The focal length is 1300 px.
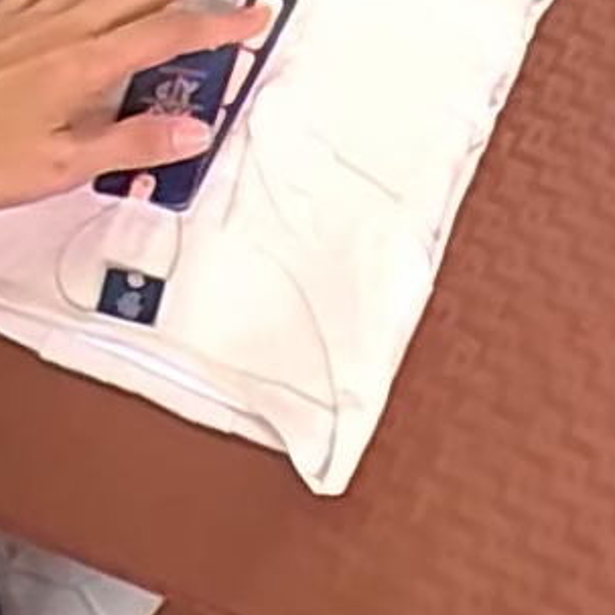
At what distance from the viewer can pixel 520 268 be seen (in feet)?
1.92

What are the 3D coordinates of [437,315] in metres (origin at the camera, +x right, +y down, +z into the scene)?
(0.056, 0.004, 0.570)

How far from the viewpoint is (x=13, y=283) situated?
543 mm

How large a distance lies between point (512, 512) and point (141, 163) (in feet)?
0.68

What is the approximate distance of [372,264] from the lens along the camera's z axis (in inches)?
21.38

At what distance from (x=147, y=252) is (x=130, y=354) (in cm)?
4.6

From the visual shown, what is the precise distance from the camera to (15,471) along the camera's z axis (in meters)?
0.52

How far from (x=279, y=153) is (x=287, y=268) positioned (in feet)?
0.17

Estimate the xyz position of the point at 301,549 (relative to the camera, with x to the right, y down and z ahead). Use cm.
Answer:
(-0.3, 9.7, 52.0)

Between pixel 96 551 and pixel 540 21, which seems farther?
pixel 540 21

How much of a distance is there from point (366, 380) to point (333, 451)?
3.4 cm

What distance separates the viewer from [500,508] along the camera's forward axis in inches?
21.06

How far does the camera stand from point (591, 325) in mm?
577

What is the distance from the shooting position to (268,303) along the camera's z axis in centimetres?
53.8

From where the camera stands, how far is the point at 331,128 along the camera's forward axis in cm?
56.7

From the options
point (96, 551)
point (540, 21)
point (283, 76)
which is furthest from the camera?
point (540, 21)

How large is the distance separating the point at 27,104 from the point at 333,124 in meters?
0.14

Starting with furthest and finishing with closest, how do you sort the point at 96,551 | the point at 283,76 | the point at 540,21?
the point at 540,21, the point at 283,76, the point at 96,551

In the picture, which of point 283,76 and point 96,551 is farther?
point 283,76

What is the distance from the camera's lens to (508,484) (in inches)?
21.24

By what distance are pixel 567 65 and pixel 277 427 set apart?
240 mm

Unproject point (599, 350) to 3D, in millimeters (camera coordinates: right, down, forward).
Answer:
(126, 19, 571)
